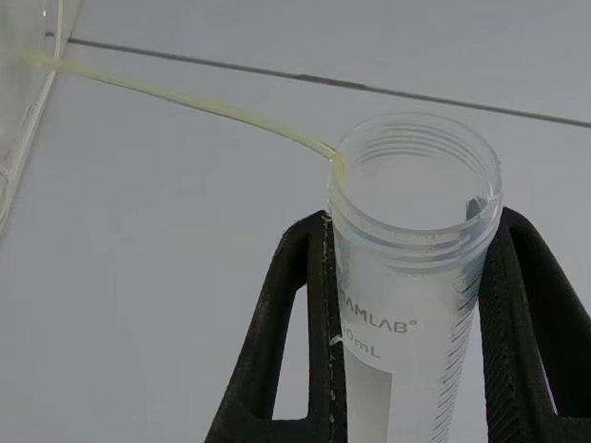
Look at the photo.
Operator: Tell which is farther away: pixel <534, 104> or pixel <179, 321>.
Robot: pixel <534, 104>
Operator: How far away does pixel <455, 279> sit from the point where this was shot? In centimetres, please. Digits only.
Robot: 14.1
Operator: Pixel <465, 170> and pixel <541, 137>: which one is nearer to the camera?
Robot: pixel <465, 170>
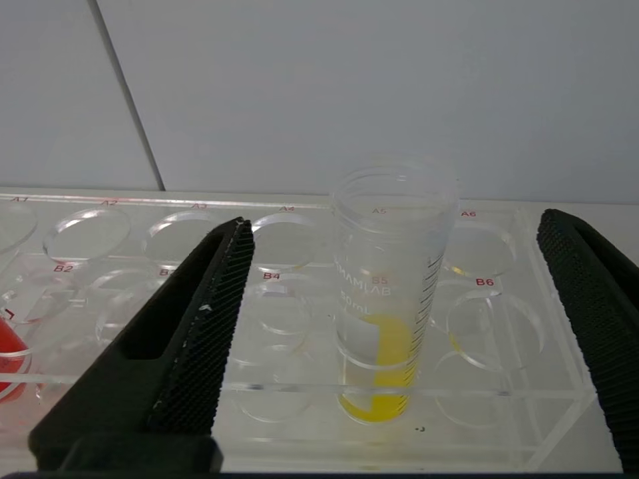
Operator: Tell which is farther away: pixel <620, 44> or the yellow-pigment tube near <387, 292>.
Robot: pixel <620, 44>
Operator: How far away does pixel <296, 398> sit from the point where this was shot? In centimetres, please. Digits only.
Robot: 18.3
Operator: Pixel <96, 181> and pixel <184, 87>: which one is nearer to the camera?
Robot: pixel <184, 87>
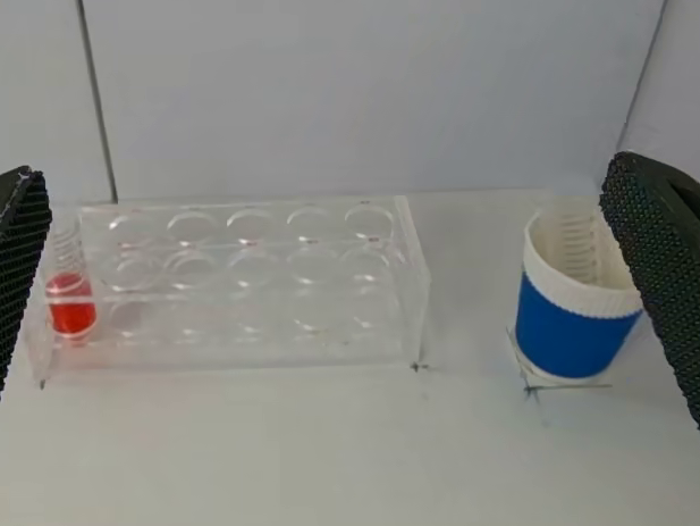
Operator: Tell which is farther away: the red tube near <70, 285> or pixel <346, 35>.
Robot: pixel <346, 35>
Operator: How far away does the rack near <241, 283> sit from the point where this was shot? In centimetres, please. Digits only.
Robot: 47.9
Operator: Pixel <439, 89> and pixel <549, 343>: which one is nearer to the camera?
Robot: pixel <549, 343>
